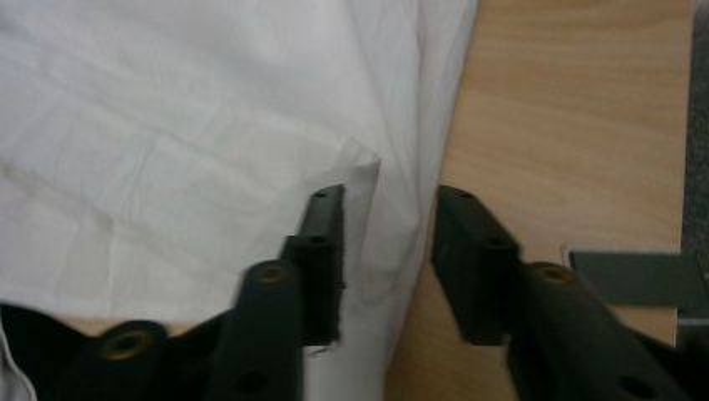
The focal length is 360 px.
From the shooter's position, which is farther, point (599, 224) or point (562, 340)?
point (599, 224)

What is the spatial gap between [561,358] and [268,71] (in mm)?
202

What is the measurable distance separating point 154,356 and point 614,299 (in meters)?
0.168

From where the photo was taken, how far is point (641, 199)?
0.160 meters

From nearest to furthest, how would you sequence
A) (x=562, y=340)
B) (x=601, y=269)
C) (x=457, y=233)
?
(x=562, y=340) < (x=457, y=233) < (x=601, y=269)

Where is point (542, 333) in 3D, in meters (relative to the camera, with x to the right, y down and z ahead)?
(0.031, 0.022, 0.058)

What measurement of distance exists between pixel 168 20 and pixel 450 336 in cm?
25.3

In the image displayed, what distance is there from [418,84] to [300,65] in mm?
68

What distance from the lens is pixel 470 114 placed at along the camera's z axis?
189mm

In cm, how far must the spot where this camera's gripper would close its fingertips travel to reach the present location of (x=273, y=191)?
9.3

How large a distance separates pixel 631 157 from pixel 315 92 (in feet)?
0.519

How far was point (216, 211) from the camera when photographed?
7.63 inches

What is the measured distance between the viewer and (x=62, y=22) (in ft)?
0.811

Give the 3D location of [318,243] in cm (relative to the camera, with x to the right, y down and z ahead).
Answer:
(-0.8, 1.0, 8.1)

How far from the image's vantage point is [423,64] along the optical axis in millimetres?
193

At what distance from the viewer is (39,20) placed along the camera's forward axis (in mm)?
251

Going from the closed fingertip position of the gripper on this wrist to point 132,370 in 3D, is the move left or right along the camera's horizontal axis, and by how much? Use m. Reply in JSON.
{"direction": "left", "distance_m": 0.041}

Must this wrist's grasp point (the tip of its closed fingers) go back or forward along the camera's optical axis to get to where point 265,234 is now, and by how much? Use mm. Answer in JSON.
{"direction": "forward", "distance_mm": 73}

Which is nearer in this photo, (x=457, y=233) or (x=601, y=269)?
(x=457, y=233)

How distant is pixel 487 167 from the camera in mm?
177

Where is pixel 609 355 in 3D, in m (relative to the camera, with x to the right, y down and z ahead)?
(0.036, 0.022, 0.051)

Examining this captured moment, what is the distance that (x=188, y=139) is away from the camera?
0.205 meters

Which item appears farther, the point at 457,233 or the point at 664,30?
the point at 664,30

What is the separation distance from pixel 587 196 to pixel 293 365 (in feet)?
0.535

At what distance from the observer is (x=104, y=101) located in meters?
0.222

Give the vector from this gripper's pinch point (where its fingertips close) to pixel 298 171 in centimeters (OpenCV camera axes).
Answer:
(-3.8, -2.2, 7.6)

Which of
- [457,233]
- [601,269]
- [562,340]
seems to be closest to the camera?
[562,340]
